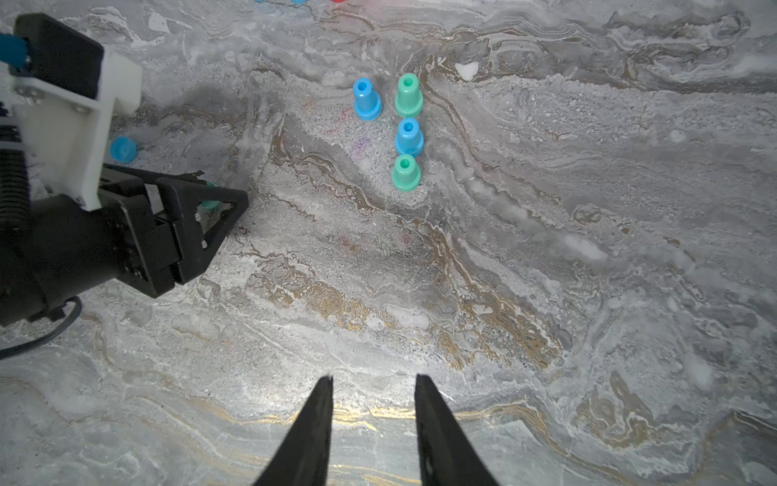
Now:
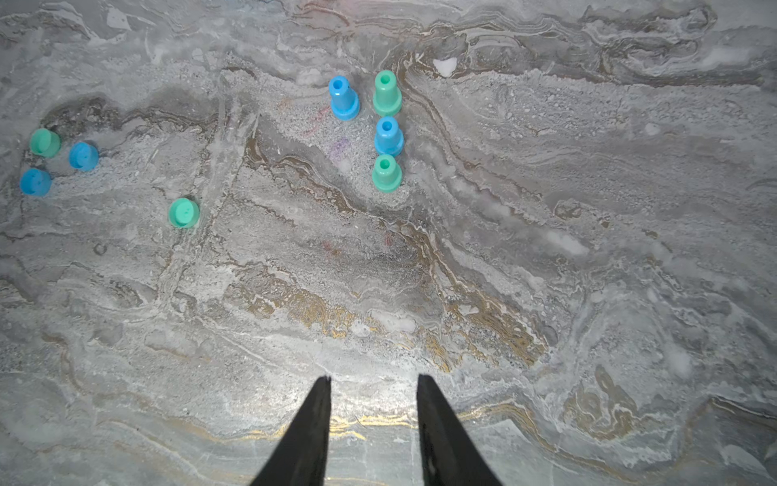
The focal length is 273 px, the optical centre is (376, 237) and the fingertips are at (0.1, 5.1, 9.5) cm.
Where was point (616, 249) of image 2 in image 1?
[635, 256]
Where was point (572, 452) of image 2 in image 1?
[583, 457]
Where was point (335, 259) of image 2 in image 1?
[353, 254]
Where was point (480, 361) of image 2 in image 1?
[492, 361]
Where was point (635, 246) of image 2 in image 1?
[656, 253]
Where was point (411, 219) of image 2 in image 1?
[428, 218]
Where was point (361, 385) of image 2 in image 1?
[374, 378]
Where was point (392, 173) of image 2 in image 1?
[411, 172]
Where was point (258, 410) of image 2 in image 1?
[274, 396]
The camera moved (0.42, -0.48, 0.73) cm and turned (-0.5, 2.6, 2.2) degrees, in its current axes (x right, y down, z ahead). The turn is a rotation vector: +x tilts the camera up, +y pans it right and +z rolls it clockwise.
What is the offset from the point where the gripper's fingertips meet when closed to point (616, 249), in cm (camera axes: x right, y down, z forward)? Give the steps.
Match in image 1: (635, 256)
Lens distortion: small
With the camera's turn undone = (635, 256) rotated by (0.5, -2.6, -2.2) degrees = (613, 244)
Shift in y = 244 − 249 = -5 px, too small to triangulate
Depth ≈ 22.0 cm
Right of the camera = (x − centre x) × depth ÷ focal length = (616 − 376) × 22.0 ÷ 273 = 19.3 cm
Down from the camera = (y − centre y) × depth ÷ focal length = (249 − 237) × 22.0 ÷ 273 = 1.0 cm
Offset = (right, down, depth) − fingertips = (19.3, 1.0, 22.0) − (0.1, 5.1, 9.5) = (19.2, -4.1, 12.5) cm
Between the fingers? no
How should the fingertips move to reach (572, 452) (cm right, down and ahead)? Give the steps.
Match in image 1: (583, 457)
Lens distortion: small
With the camera's turn undone = (583, 457) rotated by (0.5, -2.6, -2.2) degrees = (571, 438)
Shift in y = 438 − 452 = -14 px
Pixels from centre = 438 − 237 = 201 px
Depth = (focal length × move down − pixels from centre × move ahead) ÷ shift = (273 × (-0.48) − 201 × 0.73) ÷ (-14) = (-131.04 − 146.73) ÷ (-14) = -277.77 ÷ (-14) = 19.8 cm
Right of the camera ≈ 14.2 cm
Down from the camera ≈ 14.6 cm
Offset = (right, down, depth) − fingertips = (14.2, 14.6, 19.8) − (0.1, 5.1, 9.5) = (14.1, 9.5, 10.3) cm
Between the fingers? no
